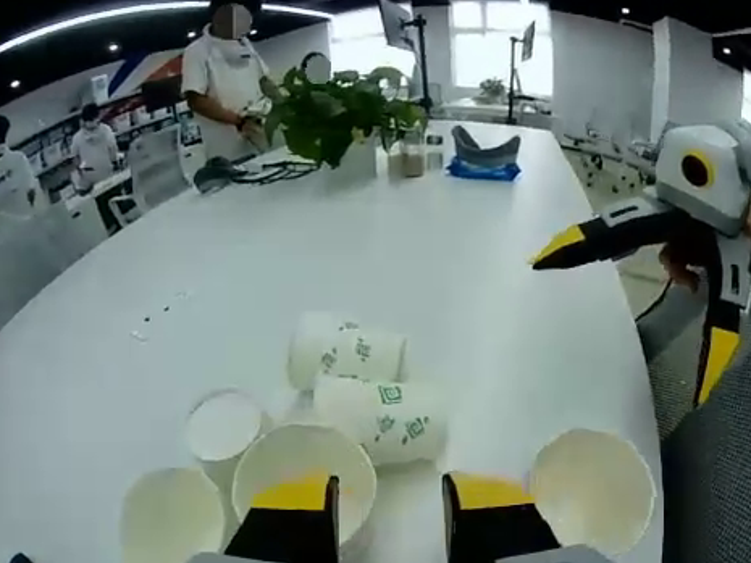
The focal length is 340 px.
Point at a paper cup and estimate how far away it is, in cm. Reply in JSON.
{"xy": [396, 420], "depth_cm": 20.2}
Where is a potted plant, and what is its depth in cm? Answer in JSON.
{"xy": [335, 115], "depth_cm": 62.0}
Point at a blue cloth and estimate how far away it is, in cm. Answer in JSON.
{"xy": [461, 170], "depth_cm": 76.2}
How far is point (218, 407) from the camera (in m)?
0.18
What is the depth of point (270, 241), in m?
0.55
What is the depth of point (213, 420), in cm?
17.6
